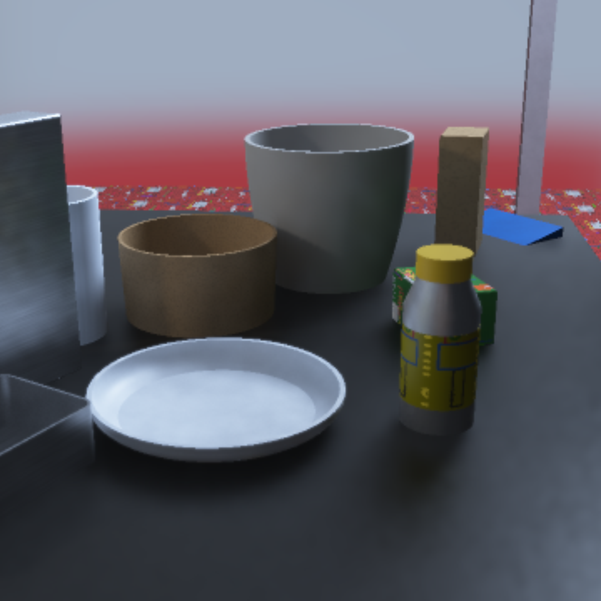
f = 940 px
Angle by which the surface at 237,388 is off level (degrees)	0
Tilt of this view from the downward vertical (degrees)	70
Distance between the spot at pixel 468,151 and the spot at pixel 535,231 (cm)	13.3
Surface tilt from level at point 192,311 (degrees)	87
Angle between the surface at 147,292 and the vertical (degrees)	3
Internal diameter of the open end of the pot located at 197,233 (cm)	11.4
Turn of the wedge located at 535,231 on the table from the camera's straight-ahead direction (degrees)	35
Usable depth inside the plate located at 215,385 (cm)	1.6
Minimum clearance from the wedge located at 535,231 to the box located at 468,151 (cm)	2.3
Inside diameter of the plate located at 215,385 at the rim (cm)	14.5
